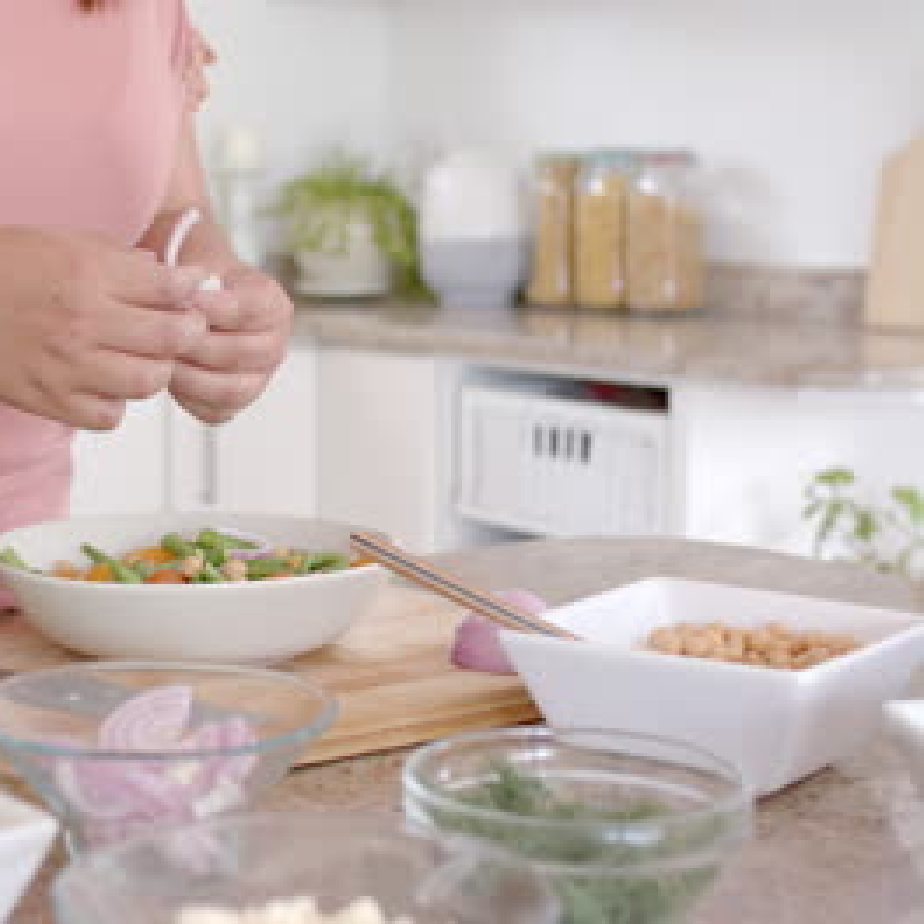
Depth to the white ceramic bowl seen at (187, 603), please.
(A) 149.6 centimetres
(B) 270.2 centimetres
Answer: A
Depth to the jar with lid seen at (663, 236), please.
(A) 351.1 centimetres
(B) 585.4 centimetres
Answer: A
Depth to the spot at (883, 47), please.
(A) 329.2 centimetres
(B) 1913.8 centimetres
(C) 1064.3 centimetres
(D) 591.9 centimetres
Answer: A
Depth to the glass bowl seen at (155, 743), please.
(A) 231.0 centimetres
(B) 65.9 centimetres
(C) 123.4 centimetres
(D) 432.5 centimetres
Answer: C
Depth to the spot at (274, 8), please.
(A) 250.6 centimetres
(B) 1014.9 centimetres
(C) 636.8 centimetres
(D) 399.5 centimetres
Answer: D
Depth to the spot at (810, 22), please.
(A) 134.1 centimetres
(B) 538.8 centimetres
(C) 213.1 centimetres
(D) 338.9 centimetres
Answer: D
